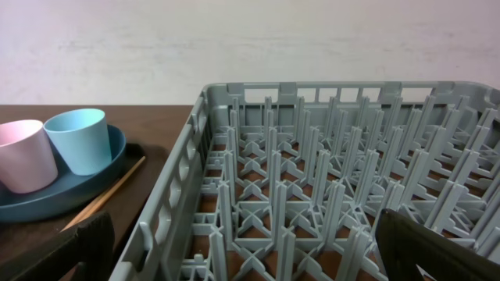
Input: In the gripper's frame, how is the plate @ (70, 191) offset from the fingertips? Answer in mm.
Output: 205 millimetres to the left, 104 millimetres down, 165 millimetres forward
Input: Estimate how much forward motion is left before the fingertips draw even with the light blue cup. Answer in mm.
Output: 240 millimetres
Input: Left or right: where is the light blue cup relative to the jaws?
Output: left
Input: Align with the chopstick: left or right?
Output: left
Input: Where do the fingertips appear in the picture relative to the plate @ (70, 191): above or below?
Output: below
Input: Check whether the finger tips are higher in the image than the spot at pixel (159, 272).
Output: yes
